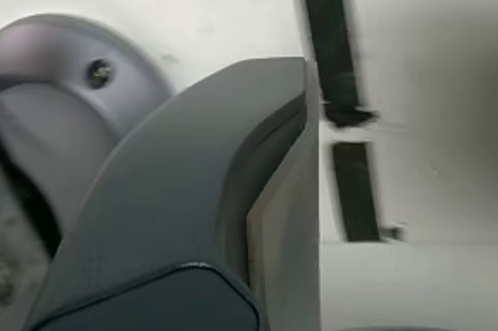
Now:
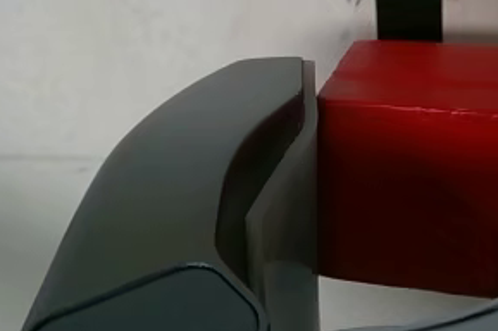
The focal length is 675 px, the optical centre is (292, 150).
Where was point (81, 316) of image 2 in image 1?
on the gripper
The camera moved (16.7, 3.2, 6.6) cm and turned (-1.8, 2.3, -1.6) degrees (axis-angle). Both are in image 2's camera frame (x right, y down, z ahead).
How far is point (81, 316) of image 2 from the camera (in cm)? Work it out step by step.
Same point in image 1: it moves with the camera, so can't triangulate
Depth ≈ 7.2 cm
